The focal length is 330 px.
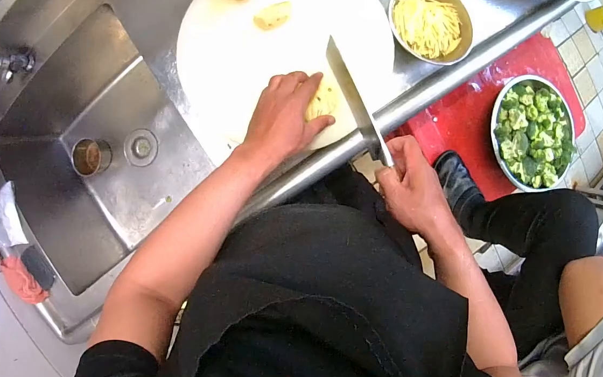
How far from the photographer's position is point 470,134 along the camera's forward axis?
0.858m

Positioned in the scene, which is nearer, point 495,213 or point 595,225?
point 595,225

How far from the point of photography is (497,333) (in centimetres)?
35.1

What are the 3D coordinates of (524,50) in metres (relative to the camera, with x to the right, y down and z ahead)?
(0.715, -0.445, 0.821)

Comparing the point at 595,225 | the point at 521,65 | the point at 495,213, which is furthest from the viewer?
the point at 521,65

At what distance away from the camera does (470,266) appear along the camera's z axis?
376mm

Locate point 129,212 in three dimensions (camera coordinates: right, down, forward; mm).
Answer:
(-565, 77, 990)

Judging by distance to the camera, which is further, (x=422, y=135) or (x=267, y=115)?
(x=422, y=135)

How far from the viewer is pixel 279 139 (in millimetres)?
443

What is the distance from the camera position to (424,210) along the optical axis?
1.252 feet

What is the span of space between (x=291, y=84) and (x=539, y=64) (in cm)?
91.9

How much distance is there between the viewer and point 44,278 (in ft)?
2.097

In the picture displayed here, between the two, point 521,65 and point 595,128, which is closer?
point 521,65

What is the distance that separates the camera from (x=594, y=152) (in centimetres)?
138.8

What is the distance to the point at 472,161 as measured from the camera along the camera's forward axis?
851 mm

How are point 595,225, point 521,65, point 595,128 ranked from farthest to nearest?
point 595,128, point 521,65, point 595,225

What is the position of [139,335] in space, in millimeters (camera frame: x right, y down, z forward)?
(-155, 140, 269)

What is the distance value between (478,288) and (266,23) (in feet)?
1.643

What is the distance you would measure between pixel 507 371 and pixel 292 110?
0.455 meters

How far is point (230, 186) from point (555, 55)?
3.707 ft

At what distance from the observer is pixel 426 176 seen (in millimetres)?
399

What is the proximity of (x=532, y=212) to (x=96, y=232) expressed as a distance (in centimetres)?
113.8

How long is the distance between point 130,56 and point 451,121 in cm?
96.8
